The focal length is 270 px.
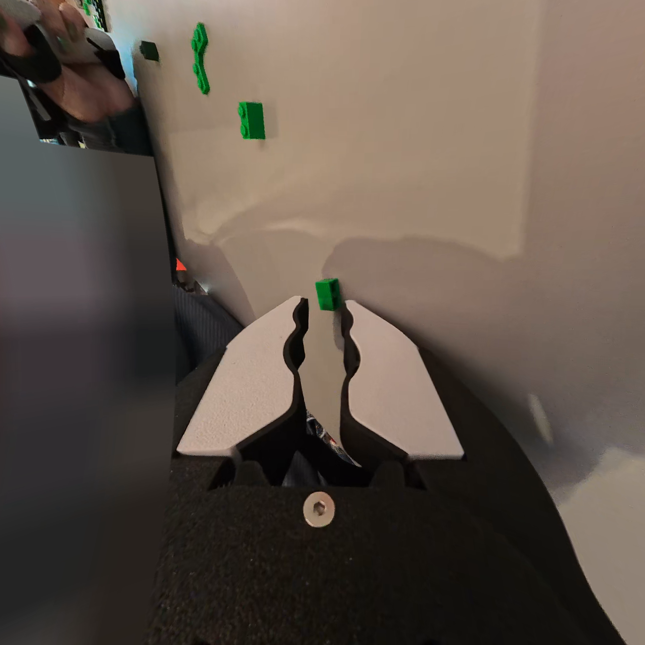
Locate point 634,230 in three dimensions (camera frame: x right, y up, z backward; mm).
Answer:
(69, 21, -60)

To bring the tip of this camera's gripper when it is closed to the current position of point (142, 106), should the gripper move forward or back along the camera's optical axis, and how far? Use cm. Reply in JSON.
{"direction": "forward", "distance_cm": 15.6}

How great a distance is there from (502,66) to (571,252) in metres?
0.049

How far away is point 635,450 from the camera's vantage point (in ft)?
0.241

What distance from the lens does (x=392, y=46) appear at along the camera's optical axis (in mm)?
85

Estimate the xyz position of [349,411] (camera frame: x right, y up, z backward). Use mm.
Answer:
(7, -24, -72)

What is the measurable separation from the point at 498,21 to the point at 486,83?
0.012m

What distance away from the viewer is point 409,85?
0.085m

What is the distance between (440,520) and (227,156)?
0.748ft

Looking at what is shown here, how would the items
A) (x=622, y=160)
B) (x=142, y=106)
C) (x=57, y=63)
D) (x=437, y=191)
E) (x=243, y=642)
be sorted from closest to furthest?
(x=243, y=642), (x=622, y=160), (x=437, y=191), (x=57, y=63), (x=142, y=106)

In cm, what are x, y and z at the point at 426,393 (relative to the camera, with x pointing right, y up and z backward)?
(3.0, -2.0, -7.8)

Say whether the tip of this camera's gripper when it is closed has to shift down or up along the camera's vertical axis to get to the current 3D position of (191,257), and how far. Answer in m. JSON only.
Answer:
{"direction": "up", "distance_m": 0.079}

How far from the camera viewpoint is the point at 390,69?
88 mm

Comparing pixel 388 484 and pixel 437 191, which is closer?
pixel 388 484

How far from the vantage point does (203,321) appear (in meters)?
0.275

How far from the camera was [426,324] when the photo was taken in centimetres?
11.2

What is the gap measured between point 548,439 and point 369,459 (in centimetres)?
6.6

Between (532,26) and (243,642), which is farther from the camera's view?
(532,26)

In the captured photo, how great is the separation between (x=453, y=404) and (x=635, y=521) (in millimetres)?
67

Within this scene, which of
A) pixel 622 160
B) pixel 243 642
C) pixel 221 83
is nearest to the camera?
pixel 243 642

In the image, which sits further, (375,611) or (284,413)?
(284,413)

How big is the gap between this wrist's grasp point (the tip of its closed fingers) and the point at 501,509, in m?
0.107

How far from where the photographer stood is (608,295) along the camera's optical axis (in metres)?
0.067

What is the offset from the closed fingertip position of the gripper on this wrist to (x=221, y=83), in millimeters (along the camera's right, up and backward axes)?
(-61, 136, -22)

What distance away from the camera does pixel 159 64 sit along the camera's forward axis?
0.740ft

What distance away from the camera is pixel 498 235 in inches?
3.19

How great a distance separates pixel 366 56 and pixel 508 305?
0.315 ft
